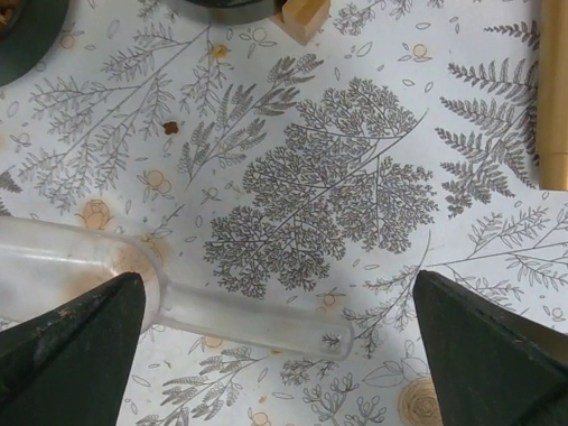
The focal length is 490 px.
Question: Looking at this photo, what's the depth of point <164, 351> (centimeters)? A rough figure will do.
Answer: 31

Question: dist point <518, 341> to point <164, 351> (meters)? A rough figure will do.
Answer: 0.26

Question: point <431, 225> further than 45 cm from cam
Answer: No.

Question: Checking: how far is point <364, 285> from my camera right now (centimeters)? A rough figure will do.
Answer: 30

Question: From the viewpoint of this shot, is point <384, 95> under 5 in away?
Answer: No.

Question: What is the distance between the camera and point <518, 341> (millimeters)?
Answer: 88

